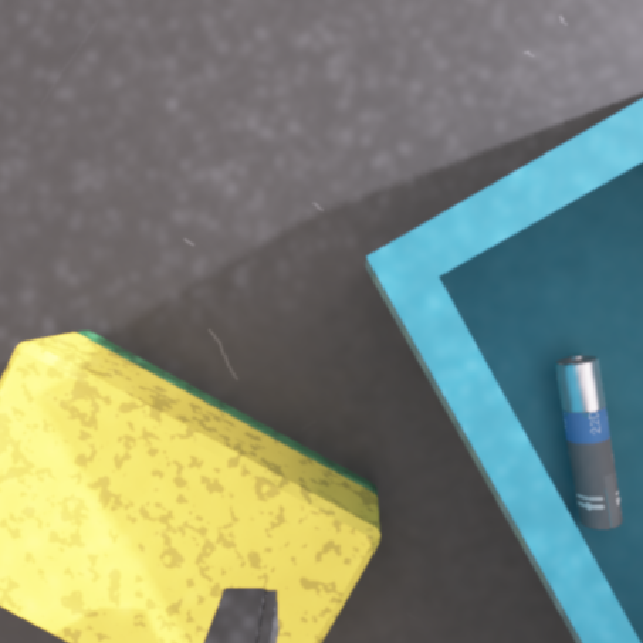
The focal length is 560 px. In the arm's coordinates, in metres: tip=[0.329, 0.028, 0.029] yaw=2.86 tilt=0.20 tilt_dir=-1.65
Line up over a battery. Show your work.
Battery: pixel (588, 442)
Spot straight below the gripper: (467, 510)
Error right in the image ≈ 0.027 m
Error up in the image ≈ 0.025 m
Image right, in the arm's axes = (cos(yaw), sin(yaw)) = (cos(2.86), sin(2.86)) = (-0.961, 0.278)
Image up, in the arm's axes = (-sin(yaw), cos(yaw)) = (-0.278, -0.961)
Move = error right · image right + error up · image up = 0.027 · (-0.961, 0.278) + 0.025 · (-0.278, -0.961) = (-0.033, -0.017) m
New position = tip + move = (0.329, 0.028) + (-0.033, -0.017) = (0.296, 0.011) m
Length of the move = √((-0.033)² + (-0.017)²) = 0.037 m
Lined up already (within 0.02 m)? 0.037 ≥ 0.02, so no
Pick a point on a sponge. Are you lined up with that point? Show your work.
Sponge: pixel (145, 511)
Spot straight below the gripper: (467, 510)
Error right in the image ≈ -0.079 m
Error up in the image ≈ 0.011 m
Image right, in the arm's axes = (cos(yaw), sin(yaw)) = (cos(2.86), sin(2.86)) = (-0.961, 0.278)
Image up, in the arm's axes = (-sin(yaw), cos(yaw)) = (-0.278, -0.961)
Move = error right · image right + error up · image up = -0.079 · (-0.961, 0.278) + 0.011 · (-0.278, -0.961) = (0.073, -0.033) m
New position = tip + move = (0.329, 0.028) + (0.073, -0.033) = (0.402, -0.005) m
Length of the move = √(0.073² + (-0.033)²) = 0.080 m
Lined up (within 0.02 m)? 0.080 ≥ 0.02, so no
